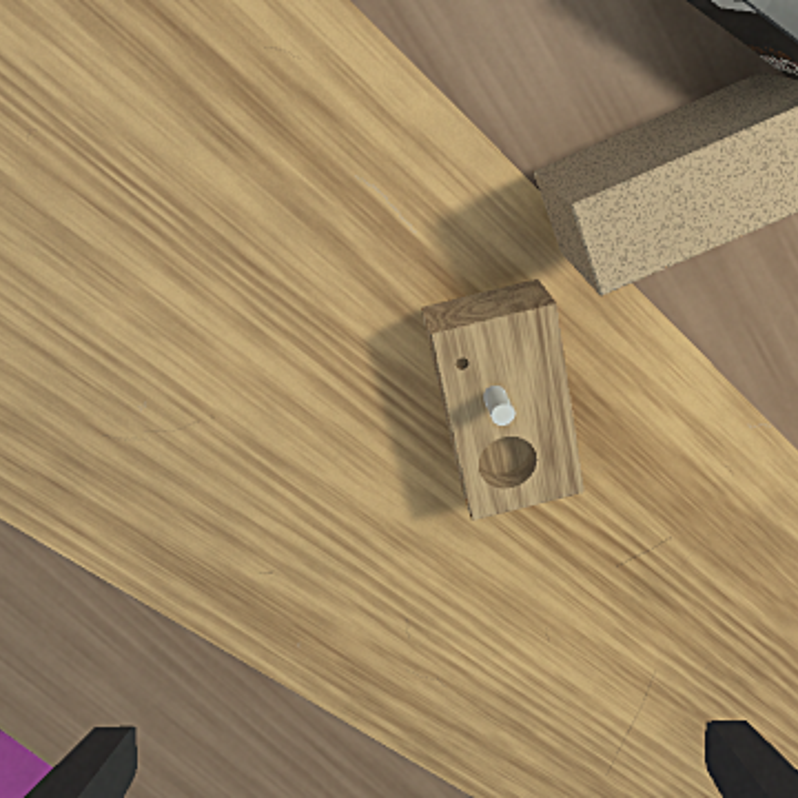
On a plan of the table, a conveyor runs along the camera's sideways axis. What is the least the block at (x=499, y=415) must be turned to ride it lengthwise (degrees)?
78°
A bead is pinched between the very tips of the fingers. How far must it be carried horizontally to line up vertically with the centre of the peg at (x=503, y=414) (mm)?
65 millimetres
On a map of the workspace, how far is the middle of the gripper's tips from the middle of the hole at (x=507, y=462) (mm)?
90 millimetres
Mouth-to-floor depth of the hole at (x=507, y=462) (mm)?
12 millimetres
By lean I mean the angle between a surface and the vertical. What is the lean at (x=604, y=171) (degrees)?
0°
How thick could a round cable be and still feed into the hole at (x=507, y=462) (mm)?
24 millimetres
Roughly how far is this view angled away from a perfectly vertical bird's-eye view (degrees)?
27°
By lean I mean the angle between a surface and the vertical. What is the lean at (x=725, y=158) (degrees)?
90°
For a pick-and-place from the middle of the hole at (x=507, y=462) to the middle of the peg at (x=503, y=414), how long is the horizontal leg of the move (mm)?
31 millimetres
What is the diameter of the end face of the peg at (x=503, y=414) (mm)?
9 millimetres
